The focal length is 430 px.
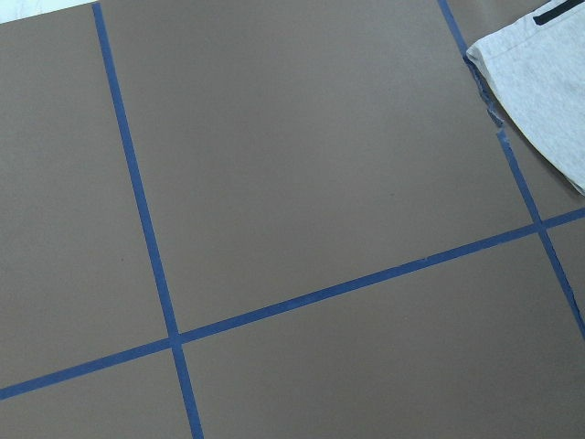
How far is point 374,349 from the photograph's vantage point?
428 millimetres

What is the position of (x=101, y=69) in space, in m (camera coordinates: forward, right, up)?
(0.480, -0.217, 0.172)

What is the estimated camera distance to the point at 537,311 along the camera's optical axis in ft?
1.454

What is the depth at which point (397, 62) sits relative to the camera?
1.634 ft

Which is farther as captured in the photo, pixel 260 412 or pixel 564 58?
pixel 564 58

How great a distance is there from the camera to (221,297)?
432 mm

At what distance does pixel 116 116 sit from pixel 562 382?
1.792 ft

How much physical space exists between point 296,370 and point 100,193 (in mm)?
275

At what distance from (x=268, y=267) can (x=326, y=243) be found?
0.066 metres

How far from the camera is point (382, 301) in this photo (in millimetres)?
439

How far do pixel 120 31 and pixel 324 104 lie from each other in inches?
9.89

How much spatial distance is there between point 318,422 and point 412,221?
0.225m

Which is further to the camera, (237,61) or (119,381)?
(237,61)

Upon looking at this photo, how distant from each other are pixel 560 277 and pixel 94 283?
48.6cm

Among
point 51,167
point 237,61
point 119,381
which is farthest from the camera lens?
point 237,61

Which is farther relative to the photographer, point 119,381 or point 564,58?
point 564,58

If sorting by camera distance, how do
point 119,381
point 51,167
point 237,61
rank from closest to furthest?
point 119,381 < point 51,167 < point 237,61

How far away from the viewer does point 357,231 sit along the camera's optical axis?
452mm

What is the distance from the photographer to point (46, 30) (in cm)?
48.7

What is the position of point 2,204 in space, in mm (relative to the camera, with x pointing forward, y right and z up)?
(443, -304, 18)

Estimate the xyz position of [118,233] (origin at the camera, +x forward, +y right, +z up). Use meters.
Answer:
(0.441, -0.181, -0.012)

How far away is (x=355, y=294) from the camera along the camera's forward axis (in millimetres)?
439

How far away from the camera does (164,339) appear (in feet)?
1.382
